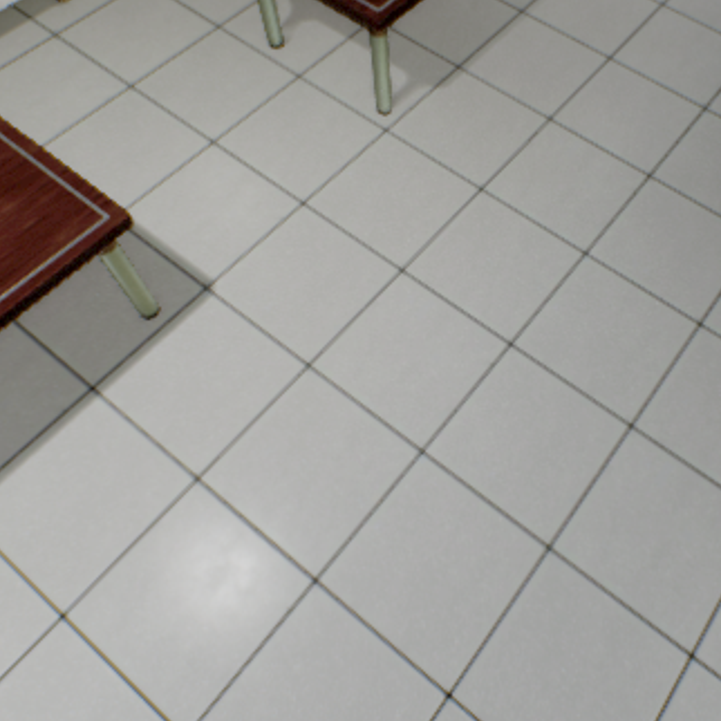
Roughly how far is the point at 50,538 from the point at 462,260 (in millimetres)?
1606

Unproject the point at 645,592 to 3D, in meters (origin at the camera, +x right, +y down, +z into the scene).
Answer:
(0.87, 0.69, 2.10)

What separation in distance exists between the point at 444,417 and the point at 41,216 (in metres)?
1.36

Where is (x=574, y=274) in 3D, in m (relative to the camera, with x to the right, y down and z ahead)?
(0.81, -0.33, 2.60)

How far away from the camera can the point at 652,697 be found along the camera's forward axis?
1985mm

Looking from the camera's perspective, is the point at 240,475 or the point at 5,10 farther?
the point at 5,10

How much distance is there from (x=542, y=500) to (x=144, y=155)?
2072 millimetres

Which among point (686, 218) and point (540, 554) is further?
point (686, 218)

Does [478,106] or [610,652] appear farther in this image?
[478,106]

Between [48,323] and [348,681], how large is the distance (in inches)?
62.5

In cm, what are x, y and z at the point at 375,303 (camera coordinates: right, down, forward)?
(7, -22, 262)

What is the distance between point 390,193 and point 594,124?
3.13 ft

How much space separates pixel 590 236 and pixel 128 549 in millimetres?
1913

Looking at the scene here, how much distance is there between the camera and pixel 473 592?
216 cm

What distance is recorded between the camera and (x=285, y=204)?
9.37 ft

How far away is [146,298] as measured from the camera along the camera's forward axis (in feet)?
8.45

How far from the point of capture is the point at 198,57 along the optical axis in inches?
128

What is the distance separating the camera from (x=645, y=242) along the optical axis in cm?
263

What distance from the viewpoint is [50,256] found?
2166 mm

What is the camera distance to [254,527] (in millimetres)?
2317

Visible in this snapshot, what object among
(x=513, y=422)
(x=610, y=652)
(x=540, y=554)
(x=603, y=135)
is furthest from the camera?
(x=603, y=135)

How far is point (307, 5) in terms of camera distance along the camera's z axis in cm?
337

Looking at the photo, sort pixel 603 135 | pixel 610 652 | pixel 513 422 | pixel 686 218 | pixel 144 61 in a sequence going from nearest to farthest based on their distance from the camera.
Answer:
pixel 610 652, pixel 513 422, pixel 686 218, pixel 603 135, pixel 144 61
